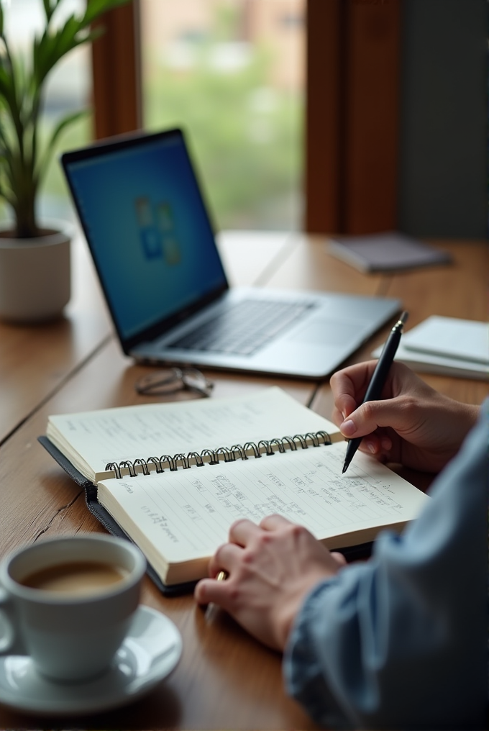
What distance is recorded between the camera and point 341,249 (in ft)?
6.23

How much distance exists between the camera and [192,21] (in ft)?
8.51

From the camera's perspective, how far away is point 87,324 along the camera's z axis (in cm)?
146

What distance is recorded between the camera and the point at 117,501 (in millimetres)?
752

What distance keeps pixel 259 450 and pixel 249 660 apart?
302mm

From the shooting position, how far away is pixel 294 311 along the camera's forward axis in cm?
146

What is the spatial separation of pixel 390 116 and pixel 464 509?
2.11 meters

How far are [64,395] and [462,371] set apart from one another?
54cm

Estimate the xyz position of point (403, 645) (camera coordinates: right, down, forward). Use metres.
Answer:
(0.09, 0.16, 0.49)

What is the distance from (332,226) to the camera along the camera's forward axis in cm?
258

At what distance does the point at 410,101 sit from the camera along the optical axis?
7.95 ft

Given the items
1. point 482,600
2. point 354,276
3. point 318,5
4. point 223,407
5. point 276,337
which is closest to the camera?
point 482,600

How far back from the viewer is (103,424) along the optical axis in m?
0.96

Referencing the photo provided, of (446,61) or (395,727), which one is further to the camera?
(446,61)

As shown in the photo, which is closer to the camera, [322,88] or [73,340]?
[73,340]

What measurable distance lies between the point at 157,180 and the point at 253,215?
1.35 m

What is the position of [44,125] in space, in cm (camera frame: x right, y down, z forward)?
(-62, -74, 268)

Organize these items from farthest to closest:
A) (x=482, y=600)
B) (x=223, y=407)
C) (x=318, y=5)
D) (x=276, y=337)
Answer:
1. (x=318, y=5)
2. (x=276, y=337)
3. (x=223, y=407)
4. (x=482, y=600)

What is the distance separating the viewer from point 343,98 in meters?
2.46

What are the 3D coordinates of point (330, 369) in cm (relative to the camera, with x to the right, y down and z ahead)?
(12, 1, 118)

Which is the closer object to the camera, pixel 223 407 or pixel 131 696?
pixel 131 696

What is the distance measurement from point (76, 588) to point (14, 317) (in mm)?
932

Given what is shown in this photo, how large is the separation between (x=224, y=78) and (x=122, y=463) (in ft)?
6.64
